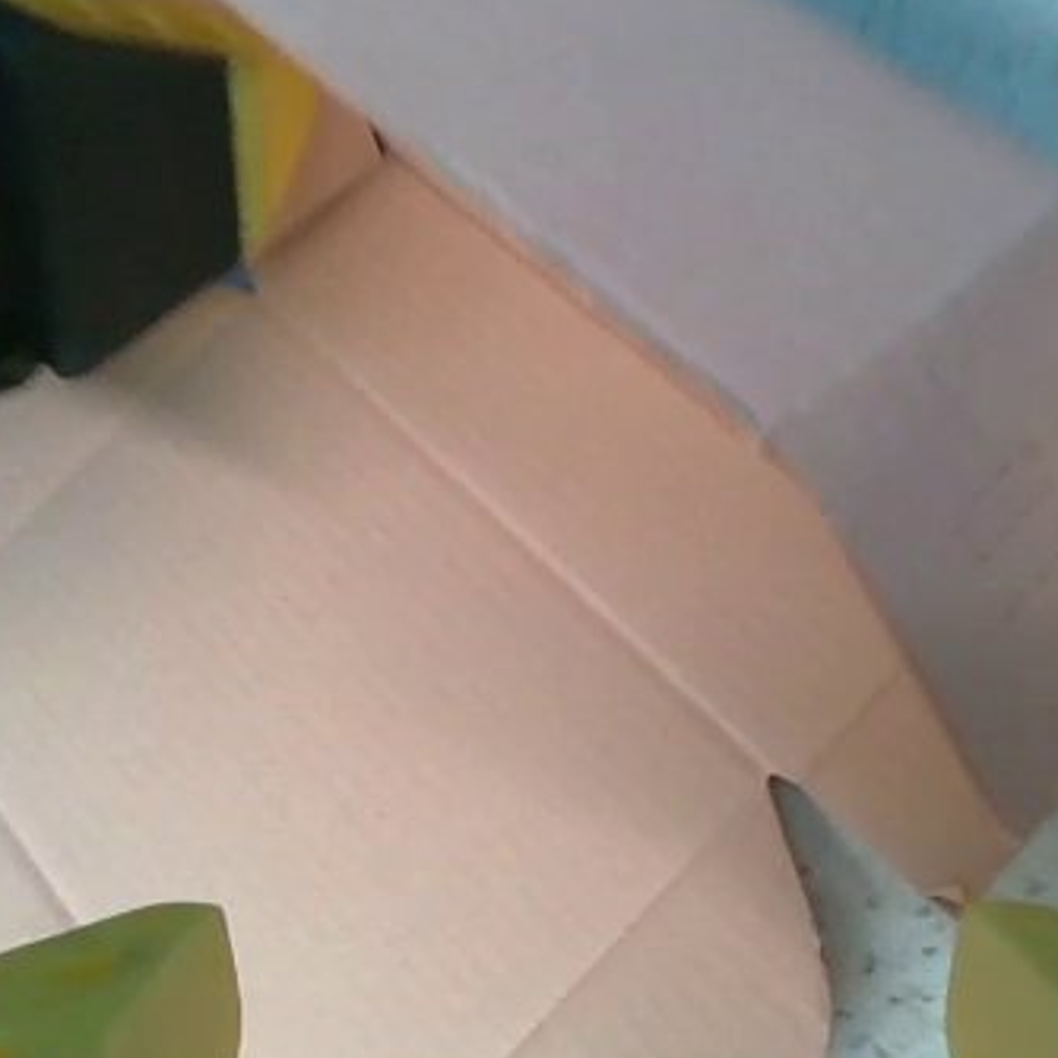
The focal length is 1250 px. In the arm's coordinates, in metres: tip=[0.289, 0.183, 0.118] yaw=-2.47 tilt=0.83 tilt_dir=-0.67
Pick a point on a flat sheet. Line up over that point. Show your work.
Flat sheet: at (346, 682)
Spot straight below the gripper: (756, 951)
Offset right in the picture ≈ -0.071 m
Offset up in the picture ≈ 0.046 m
Picture right, in the arm's axes = (cos(yaw), sin(yaw)) = (cos(-2.47), sin(-2.47)) = (-0.783, -0.622)
Picture up, in the arm's axes = (-sin(yaw), cos(yaw)) = (0.622, -0.783)
Move = offset right × picture right + offset up × picture up = -0.071 × (-0.783, -0.622) + 0.046 × (0.622, -0.783) = (0.084, 0.008) m
Goal = tip + move = (0.289, 0.183) + (0.084, 0.008) = (0.373, 0.191) m
Distance to move = √(0.084² + 0.008²) = 0.084 m
Already lined up (within 0.02 m)? 0.084 ≥ 0.02, so no
